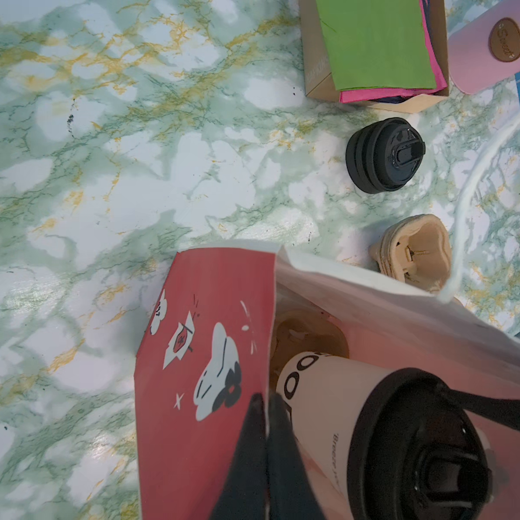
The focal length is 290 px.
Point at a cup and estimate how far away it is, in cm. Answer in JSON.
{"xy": [389, 439], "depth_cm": 14.6}
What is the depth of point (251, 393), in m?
0.09
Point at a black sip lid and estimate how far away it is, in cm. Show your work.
Position in the image: (386, 148)
Opposite edges: (369, 125), (400, 187)
Apparent span = sqrt((400 - 369)**2 + (187 - 125)**2) = 69 px
True span ~ 8.5 cm
Distance from the camera = focal length * true span / apparent span = 290 * 8.5 / 69 = 35.7 cm
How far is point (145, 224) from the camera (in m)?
0.30
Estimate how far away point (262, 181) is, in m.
0.36
